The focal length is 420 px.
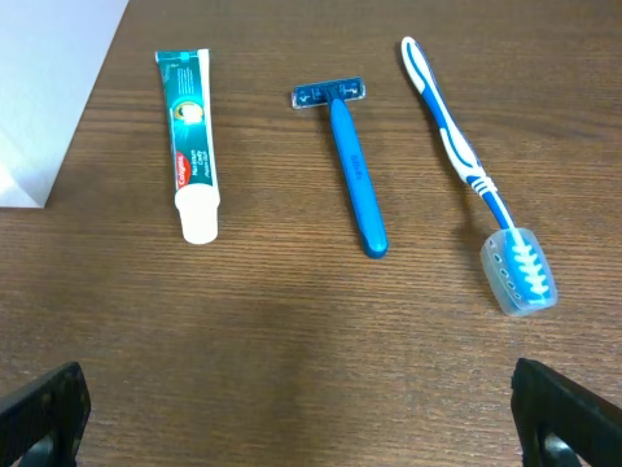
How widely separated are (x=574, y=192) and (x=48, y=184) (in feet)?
0.926

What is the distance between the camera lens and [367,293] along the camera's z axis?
0.197m

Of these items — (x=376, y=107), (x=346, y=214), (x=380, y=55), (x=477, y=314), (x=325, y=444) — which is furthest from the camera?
(x=380, y=55)

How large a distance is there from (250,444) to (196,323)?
5.7cm

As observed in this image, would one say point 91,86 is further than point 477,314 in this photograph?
Yes

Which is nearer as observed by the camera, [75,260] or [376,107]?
[75,260]

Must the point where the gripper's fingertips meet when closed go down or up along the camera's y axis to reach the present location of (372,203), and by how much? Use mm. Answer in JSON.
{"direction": "up", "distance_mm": 49}

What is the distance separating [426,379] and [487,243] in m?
0.067

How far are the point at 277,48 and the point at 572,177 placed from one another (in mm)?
195

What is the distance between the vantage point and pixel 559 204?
0.726ft

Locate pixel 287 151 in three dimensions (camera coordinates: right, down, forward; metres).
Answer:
(-0.014, -0.047, 0.239)

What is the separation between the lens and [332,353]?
0.604 ft

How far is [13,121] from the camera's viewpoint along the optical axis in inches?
7.61

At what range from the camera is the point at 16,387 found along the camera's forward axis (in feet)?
0.576

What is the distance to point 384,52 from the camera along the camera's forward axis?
280 mm

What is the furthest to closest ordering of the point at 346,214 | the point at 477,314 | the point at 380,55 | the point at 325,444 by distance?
the point at 380,55, the point at 346,214, the point at 477,314, the point at 325,444

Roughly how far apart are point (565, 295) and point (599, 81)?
152 millimetres

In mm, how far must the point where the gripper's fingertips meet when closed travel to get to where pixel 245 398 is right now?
90

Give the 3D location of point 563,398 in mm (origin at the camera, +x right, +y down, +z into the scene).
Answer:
(47, 31, 80)

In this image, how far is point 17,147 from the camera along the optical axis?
0.196 meters

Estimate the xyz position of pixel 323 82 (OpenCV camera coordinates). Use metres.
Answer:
(0.008, -0.096, 0.266)

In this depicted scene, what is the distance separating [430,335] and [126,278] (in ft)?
0.477

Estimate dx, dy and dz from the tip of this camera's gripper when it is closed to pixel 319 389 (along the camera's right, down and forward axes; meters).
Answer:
(0.009, 0.031, 0.082)

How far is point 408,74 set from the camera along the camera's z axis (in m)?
0.269

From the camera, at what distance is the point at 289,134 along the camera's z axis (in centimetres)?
24.5

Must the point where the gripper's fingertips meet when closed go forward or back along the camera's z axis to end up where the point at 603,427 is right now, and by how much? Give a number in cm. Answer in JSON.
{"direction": "back", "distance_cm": 2.5}

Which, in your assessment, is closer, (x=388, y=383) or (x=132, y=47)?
(x=388, y=383)
